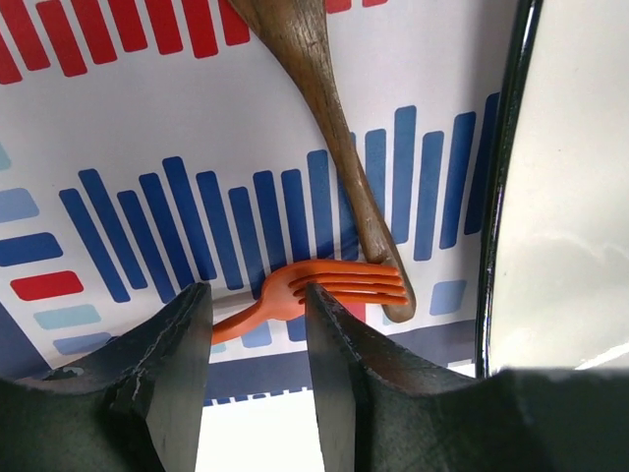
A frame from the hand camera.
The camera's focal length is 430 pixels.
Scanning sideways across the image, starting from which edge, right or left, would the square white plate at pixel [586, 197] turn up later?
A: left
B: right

A

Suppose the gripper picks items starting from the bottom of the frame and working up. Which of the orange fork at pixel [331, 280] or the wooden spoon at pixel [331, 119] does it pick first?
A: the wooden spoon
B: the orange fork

B

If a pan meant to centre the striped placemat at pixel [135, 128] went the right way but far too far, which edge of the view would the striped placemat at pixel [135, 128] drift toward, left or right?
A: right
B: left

A

